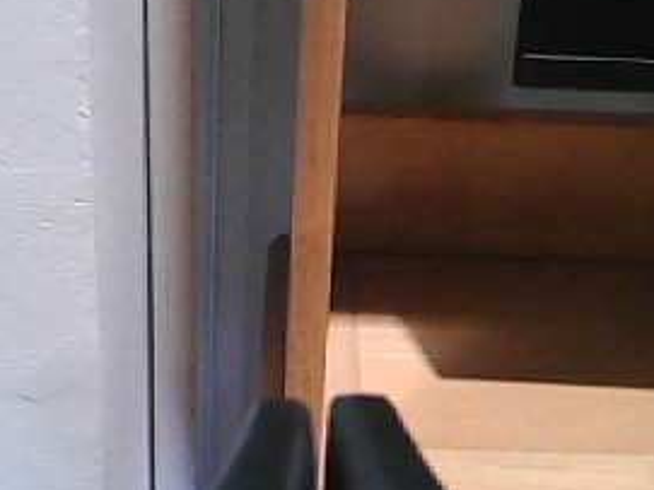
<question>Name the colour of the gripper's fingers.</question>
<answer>Black or very dark grey</answer>
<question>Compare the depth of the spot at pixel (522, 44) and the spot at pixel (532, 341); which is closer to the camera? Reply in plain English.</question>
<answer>The spot at pixel (522, 44) is nearer.</answer>
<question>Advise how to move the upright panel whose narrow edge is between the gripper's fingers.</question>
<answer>Grip its edge gently but firmly and move it slowly, stopping if it resists, since it may be hinged or fixed.</answer>
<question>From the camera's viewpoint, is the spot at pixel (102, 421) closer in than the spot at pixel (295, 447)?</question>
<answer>no</answer>
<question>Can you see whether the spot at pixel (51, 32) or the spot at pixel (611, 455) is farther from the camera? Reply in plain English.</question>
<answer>The spot at pixel (611, 455) is the farther one.</answer>
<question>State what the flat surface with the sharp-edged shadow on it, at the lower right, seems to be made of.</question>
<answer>It seems to be made of wood, or something with a wood finish.</answer>
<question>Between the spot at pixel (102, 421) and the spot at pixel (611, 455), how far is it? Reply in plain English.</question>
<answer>Approximately 0.203m.</answer>
